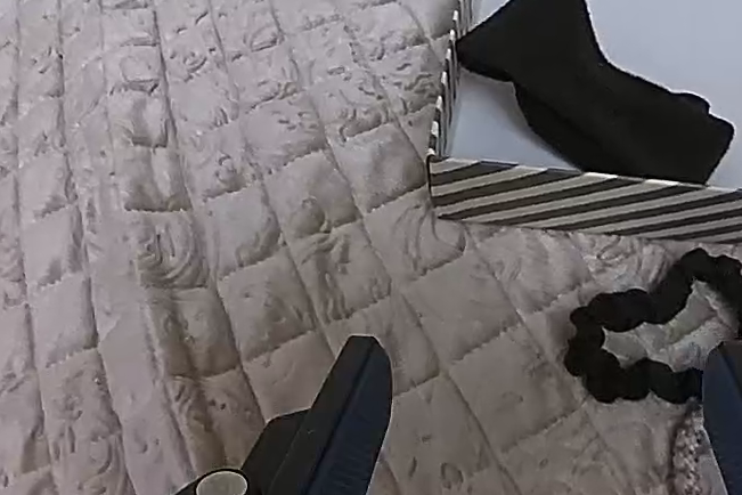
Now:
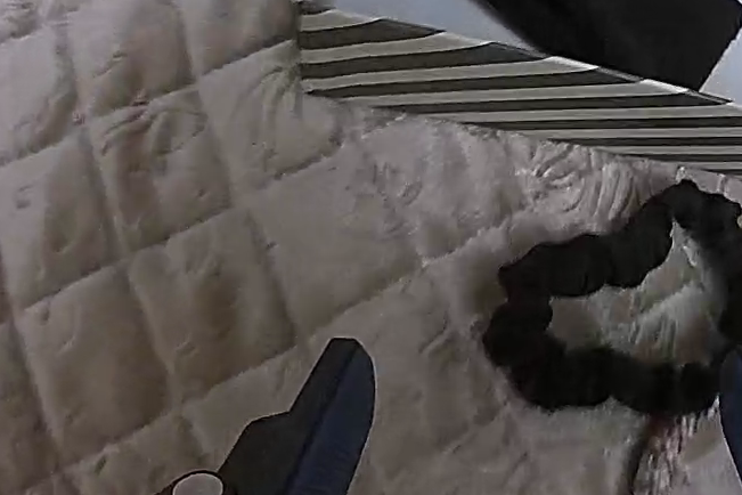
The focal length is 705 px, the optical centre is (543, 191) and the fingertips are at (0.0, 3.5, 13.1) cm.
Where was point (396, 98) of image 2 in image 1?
[496, 215]
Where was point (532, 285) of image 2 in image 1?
[591, 318]
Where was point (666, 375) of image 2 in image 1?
[690, 377]
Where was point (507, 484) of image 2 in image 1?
[584, 452]
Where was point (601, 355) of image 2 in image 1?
[642, 364]
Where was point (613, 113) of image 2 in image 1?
[642, 206]
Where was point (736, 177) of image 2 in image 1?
out of view
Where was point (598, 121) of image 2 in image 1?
[633, 214]
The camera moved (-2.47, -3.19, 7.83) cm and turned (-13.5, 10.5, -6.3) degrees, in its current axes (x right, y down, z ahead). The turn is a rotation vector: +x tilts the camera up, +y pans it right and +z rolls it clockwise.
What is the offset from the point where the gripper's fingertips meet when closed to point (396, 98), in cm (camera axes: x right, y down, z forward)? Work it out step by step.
Same point in image 1: (496, 215)
Lens distortion: small
Corrected for the turn = (496, 215) rotated by (13.5, -10.5, 6.3) degrees = (367, 32)
Parallax in y = 32 - 98 = -66 px
Pixels from centre = 32 - 191 = -159 px
Depth = (focal length * move down - pixels from centre * move ahead) / parallax = (705 * (-3.19) - (-159) * 7.83) / (-66) = (-2248.95 - (-1244.97)) / (-66) = -1003.98 / (-66) = 15.2 cm
Right of the camera = (x - centre x) * depth / focal length = (396 - 543) * 15.2 / 705 = -3.2 cm
Down from the camera = (y - centre y) * depth / focal length = (98 - 191) * 15.2 / 705 = -2.0 cm
Offset = (right, down, depth) - fingertips = (-3.2, -2.0, 15.2) - (0.0, 3.5, 13.1) = (-3.2, -5.5, 2.1) cm
Would the fingertips close on that exact spot? no
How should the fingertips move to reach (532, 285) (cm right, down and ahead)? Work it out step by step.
Same point in image 1: (591, 318)
Lens distortion: small
Corrected for the turn = (591, 318) rotated by (13.5, -10.5, 6.3) degrees = (456, 148)
Parallax in y = 148 - 285 = -137 px
Pixels from centre = 148 - 191 = -43 px
Depth = (focal length * move down - pixels from centre * move ahead) / parallax = (705 * (-3.19) - (-43) * 7.83) / (-137) = (-2248.95 - (-336.69)) / (-137) = -1912.26 / (-137) = 14.0 cm
Right of the camera = (x - centre x) * depth / focal length = (532 - 543) * 14.0 / 705 = -0.2 cm
Down from the camera = (y - centre y) * depth / focal length = (285 - 191) * 14.0 / 705 = 1.9 cm
Offset = (right, down, depth) - fingertips = (-0.2, 1.9, 14.0) - (0.0, 3.5, 13.1) = (-0.2, -1.6, 0.9) cm
Would the fingertips close on that exact spot? maybe
